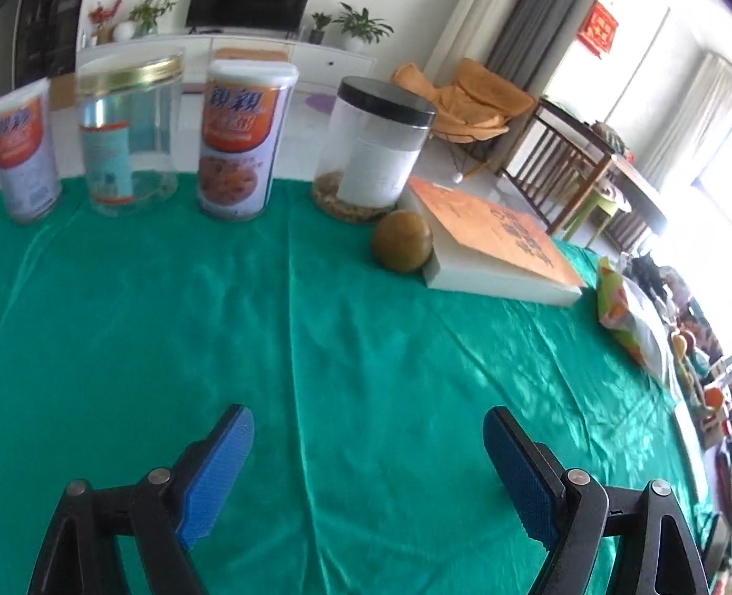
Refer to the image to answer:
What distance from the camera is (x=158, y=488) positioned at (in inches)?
2.27

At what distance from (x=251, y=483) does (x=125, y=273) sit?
15.8 centimetres

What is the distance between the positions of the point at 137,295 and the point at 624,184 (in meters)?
3.443

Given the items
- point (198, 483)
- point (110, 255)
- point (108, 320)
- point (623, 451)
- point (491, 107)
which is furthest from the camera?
point (491, 107)

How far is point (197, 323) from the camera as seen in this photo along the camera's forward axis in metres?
0.175

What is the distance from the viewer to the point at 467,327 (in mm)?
247

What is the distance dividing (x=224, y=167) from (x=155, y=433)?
6.94 inches

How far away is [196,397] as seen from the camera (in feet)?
0.484

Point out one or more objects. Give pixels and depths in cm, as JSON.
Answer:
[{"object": "thick book", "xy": [497, 251], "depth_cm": 26.4}, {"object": "black-lidded jar", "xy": [379, 151], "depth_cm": 23.7}, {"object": "greenish-brown round fruit", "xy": [402, 241], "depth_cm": 23.9}]

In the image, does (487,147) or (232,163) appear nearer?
(232,163)

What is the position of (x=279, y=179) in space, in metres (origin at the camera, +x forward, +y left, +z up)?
(0.294, 0.084, 0.115)

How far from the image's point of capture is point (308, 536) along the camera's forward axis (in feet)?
0.398

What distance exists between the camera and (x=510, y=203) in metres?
1.873

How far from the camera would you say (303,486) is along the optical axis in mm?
138

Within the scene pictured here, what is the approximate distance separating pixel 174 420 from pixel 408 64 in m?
1.993

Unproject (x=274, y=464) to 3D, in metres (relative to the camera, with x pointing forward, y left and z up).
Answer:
(0.140, 0.045, -0.081)

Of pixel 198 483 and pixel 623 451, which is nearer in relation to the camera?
pixel 198 483

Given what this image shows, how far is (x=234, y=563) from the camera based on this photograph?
0.101 m
